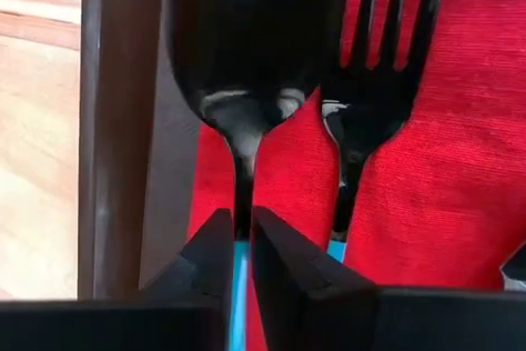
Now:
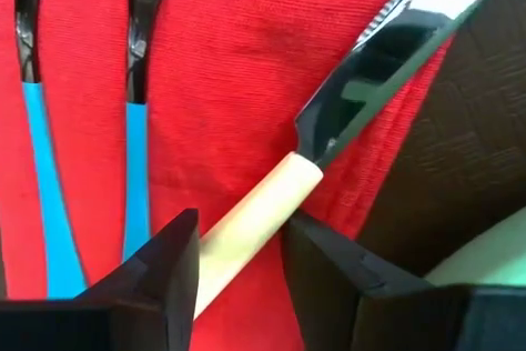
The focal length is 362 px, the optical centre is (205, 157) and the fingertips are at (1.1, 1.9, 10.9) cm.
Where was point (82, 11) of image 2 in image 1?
[294, 175]
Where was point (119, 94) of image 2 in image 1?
[323, 233]
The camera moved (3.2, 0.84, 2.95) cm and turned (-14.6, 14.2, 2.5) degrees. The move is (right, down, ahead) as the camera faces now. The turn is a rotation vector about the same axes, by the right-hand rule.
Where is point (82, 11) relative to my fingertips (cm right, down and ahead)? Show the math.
Same point in image 1: (294, 175)
Lens distortion: small
Without the rotation = (294, 175) rotated by (14.6, -14.2, -2.5) degrees = (202, 80)
Parallax in x = 202 − 82 = 120 px
Pixels from centre = 202 − 205 = -3 px
Depth = (focal length × move right − pixels from centre × move ahead) ÷ parallax = (362 × 3.2 − (-3) × 2.95) ÷ 120 = (1158.4 − (-8.85)) ÷ 120 = 1167.25 ÷ 120 = 9.7 cm
Right of the camera = (x − centre x) × depth ÷ focal length = (82 − 205) × 9.7 ÷ 362 = -3.3 cm
Down from the camera = (y − centre y) × depth ÷ focal length = (11 − 157) × 9.7 ÷ 362 = -3.9 cm
Offset = (right, down, depth) − fingertips = (-3.3, -3.9, 9.7) − (1.1, 1.9, 10.9) = (-4.4, -5.8, -1.2) cm
Between the fingers? no
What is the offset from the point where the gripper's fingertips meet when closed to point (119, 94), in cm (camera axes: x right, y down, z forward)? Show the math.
Same point in image 1: (323, 233)
Lens distortion: small
Without the rotation = (323, 233) rotated by (14.6, -14.2, -2.5) degrees = (229, 135)
Parallax in x = 229 − 119 = 110 px
Pixels from centre = 229 − 205 = 24 px
Depth = (focal length × move right − pixels from centre × move ahead) ÷ parallax = (362 × 3.2 − 24 × 2.95) ÷ 110 = (1158.4 − 70.8) ÷ 110 = 1087.6 ÷ 110 = 9.9 cm
Right of the camera = (x − centre x) × depth ÷ focal length = (119 − 205) × 9.9 ÷ 362 = -2.4 cm
Down from the camera = (y − centre y) × depth ÷ focal length = (94 − 157) × 9.9 ÷ 362 = -1.7 cm
Offset = (right, down, depth) − fingertips = (-2.4, -1.7, 9.9) − (1.1, 1.9, 10.9) = (-3.5, -3.6, -1.0) cm
Between the fingers? no
